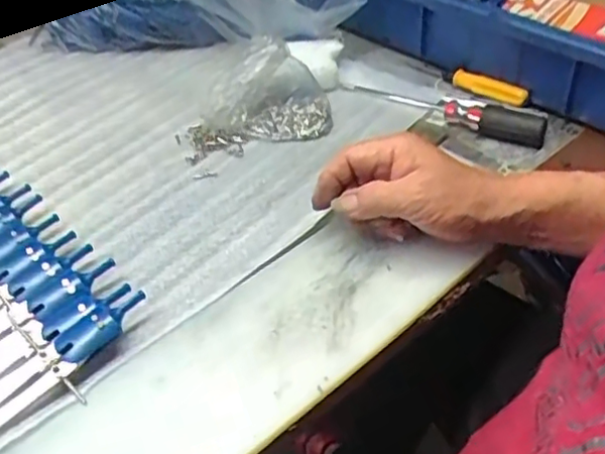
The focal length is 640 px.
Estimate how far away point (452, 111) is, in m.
0.517
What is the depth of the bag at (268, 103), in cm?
49.9
